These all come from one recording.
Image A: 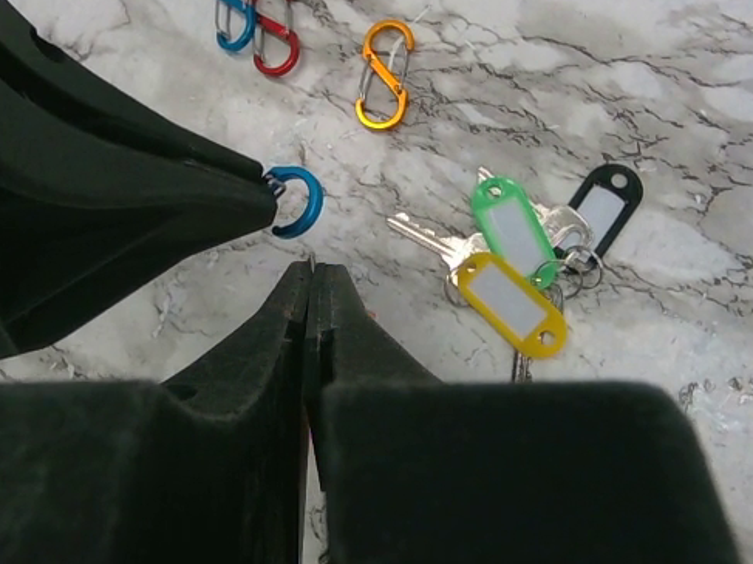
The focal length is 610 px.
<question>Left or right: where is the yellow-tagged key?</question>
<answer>Right</answer>
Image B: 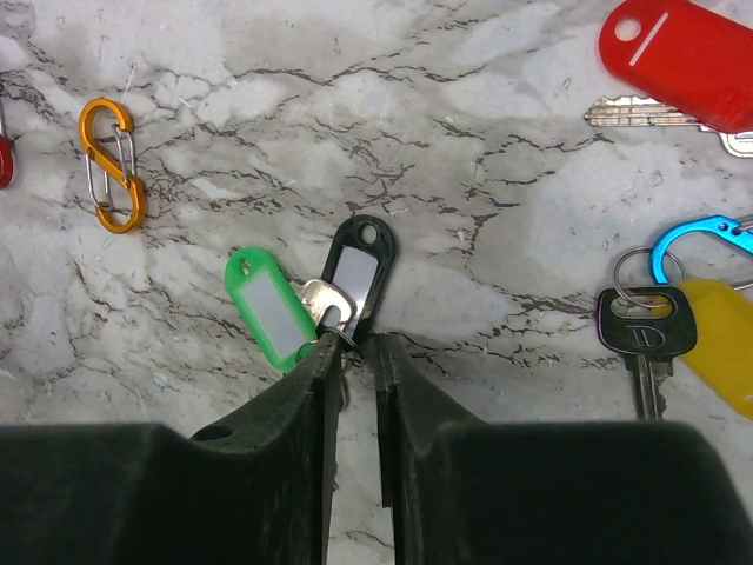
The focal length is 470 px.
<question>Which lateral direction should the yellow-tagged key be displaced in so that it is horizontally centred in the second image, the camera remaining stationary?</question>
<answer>Left</answer>
